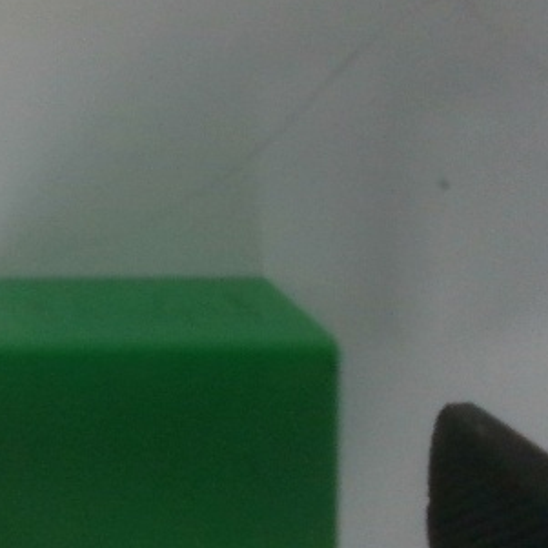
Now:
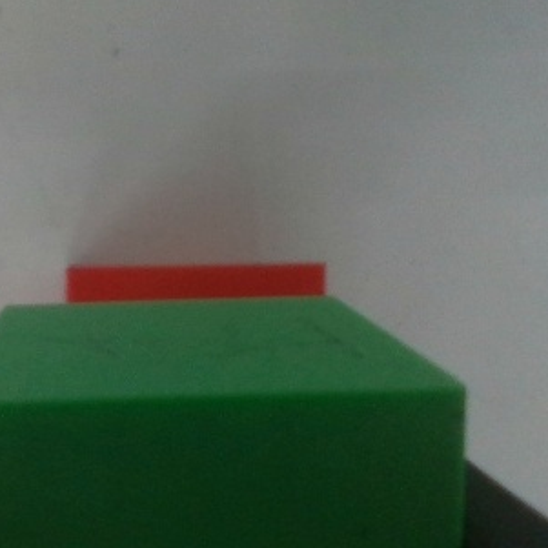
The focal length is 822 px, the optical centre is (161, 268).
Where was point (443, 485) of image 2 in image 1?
on the gripper
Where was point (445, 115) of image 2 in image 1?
out of view
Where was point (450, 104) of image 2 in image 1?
out of view
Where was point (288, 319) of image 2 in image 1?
moved
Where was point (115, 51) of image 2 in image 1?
out of view
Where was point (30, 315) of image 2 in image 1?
moved
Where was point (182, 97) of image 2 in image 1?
out of view
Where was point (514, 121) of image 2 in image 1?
out of view
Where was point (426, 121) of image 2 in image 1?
out of view
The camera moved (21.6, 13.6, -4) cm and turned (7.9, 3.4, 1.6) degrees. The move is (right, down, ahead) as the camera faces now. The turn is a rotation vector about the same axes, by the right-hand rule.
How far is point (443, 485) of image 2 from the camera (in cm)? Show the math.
Match in image 1: it moves with the camera, so can't triangulate
Depth by eye ≈ 9.1 cm
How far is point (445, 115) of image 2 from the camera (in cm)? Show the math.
Match in image 1: out of view, so can't triangulate
Depth by eye ≈ 20.8 cm
